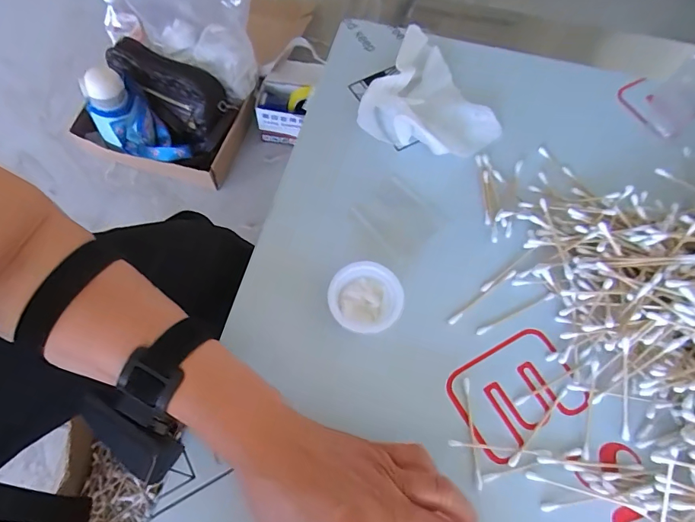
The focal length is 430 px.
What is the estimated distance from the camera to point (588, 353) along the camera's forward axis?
33.4cm

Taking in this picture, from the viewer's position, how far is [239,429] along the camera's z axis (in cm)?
25.3

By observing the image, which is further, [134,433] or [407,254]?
[407,254]

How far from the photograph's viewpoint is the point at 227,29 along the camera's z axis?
82.5 centimetres

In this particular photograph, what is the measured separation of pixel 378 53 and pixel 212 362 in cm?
36.4

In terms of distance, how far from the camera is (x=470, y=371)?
32.9 centimetres

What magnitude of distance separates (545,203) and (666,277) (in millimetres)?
102

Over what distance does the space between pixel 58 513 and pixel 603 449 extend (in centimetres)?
42.8

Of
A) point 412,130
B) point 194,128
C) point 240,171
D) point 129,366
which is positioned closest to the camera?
point 129,366

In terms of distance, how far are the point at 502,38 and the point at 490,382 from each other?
0.377 metres

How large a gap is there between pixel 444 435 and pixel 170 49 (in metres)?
0.862

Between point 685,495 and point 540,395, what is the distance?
100 millimetres

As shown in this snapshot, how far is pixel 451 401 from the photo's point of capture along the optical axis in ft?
1.046

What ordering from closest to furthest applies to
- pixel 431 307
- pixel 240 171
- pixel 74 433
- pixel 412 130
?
pixel 431 307 < pixel 412 130 < pixel 74 433 < pixel 240 171

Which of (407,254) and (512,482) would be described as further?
(407,254)

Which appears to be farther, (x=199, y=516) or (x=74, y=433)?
(x=74, y=433)

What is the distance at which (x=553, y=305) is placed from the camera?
1.157 feet

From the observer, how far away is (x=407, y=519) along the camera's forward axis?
0.246 meters

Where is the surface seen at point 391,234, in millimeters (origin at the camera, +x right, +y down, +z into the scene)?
(37, -23, 373)

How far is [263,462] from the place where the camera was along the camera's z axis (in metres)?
0.247

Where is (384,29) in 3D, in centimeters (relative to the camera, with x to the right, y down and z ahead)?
(3.9, -25.1, 47.7)

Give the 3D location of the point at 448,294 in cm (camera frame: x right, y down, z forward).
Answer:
(8.0, 2.7, 35.0)

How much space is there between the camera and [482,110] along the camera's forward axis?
1.349ft
